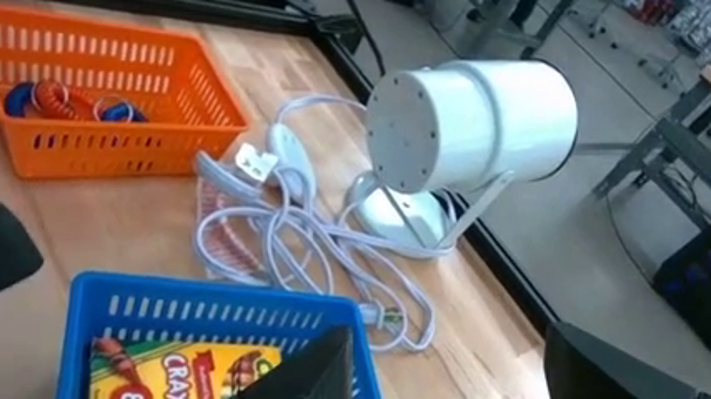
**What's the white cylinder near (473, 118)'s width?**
The white cylinder near (473, 118): about 9.4 centimeters.

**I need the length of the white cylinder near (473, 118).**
About 17.1 centimeters.

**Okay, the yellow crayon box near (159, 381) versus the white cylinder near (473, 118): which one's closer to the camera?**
It's the yellow crayon box.

